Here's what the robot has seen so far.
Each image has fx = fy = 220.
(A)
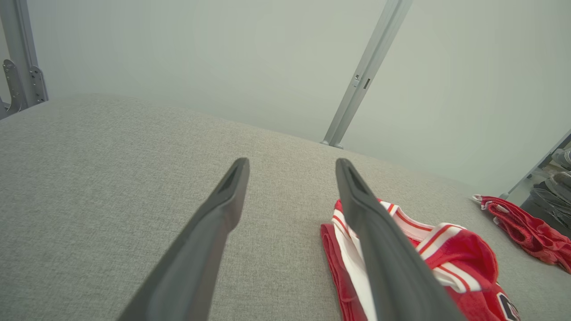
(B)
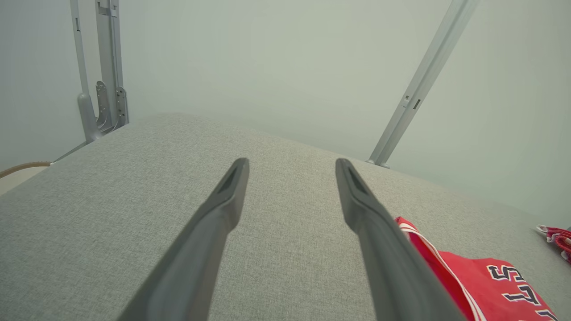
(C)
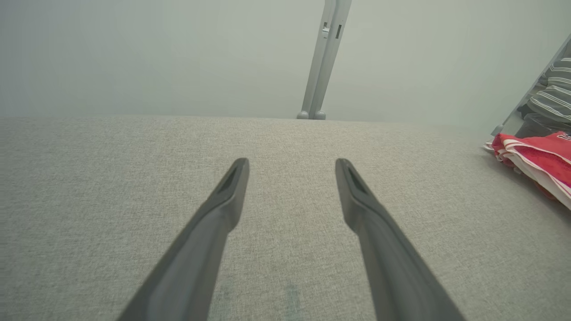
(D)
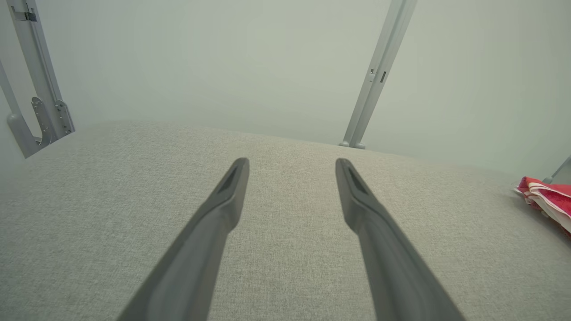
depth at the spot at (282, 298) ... 19.0 cm.
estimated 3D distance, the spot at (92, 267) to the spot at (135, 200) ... 8.2 cm.
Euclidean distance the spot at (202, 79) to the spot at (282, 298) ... 65.0 cm.
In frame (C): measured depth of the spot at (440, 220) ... 23.5 cm.
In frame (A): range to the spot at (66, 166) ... 23.7 cm.
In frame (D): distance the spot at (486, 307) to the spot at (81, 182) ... 48.5 cm.
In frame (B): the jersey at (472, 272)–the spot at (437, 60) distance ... 62.5 cm.
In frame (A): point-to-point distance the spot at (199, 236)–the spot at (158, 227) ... 18.4 cm.
